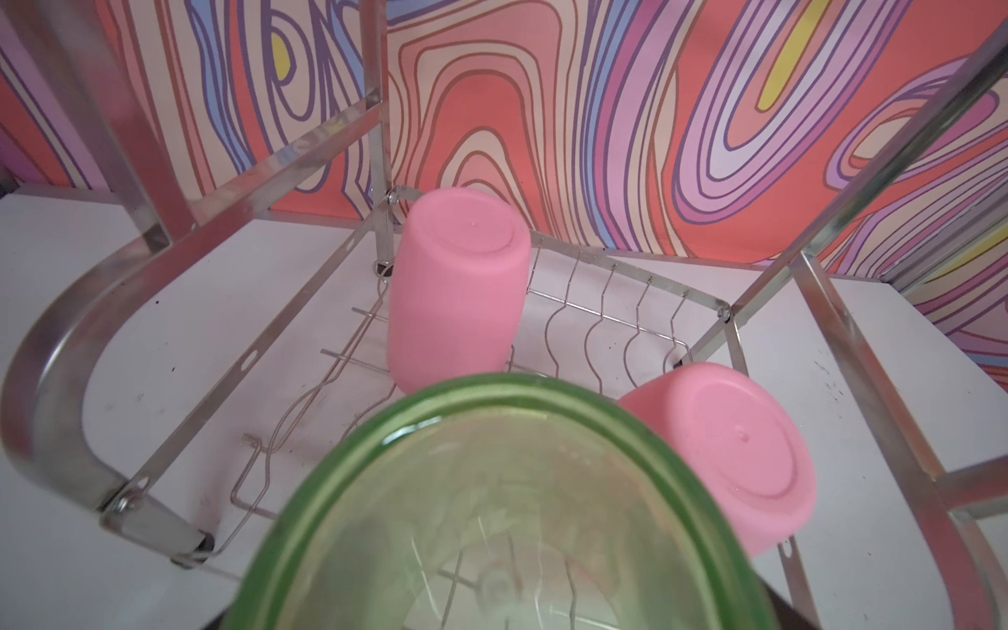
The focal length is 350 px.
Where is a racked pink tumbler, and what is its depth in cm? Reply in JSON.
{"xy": [460, 279], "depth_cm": 15.2}
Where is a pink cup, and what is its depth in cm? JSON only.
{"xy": [722, 423], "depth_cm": 12.9}
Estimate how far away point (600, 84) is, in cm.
35.0
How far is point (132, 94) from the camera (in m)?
0.102
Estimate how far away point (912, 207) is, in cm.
52.0
